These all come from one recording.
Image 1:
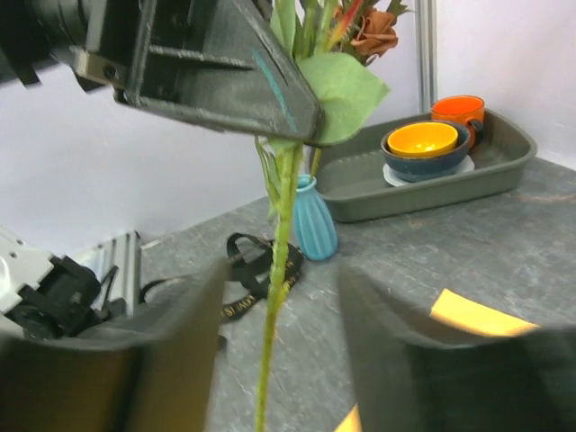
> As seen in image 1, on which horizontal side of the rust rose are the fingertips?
left
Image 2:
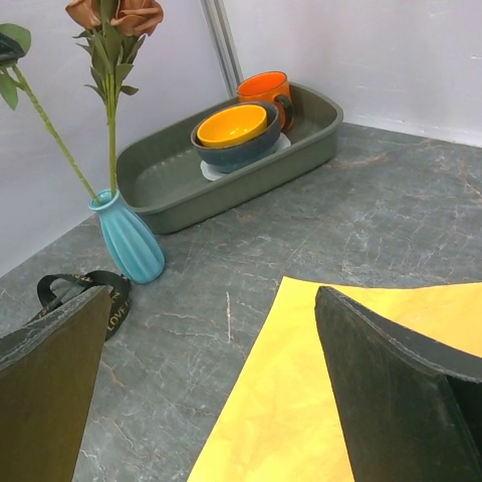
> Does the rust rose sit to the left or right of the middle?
left
